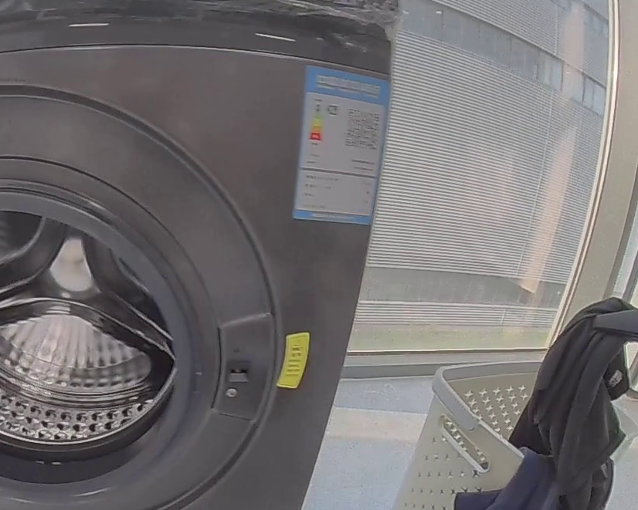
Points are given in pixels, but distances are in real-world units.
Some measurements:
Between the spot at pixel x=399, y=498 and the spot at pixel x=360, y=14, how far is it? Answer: 0.756 meters
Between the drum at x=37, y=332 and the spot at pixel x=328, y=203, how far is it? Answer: 0.502 meters
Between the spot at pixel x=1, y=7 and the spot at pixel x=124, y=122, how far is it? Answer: 0.115 meters
